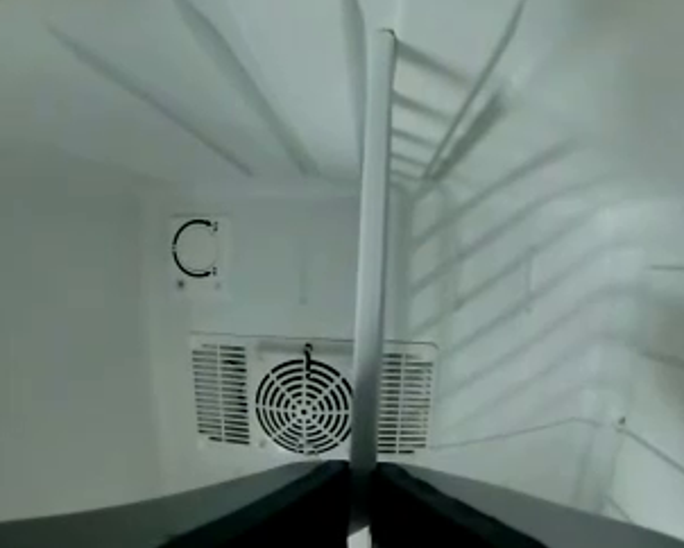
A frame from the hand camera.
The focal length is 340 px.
the spot at x=334, y=354 distance from lens - 26.5 cm
sensor-to-spot at x=232, y=472 distance - 27.5 cm
the spot at x=300, y=383 camera distance - 26.9 cm
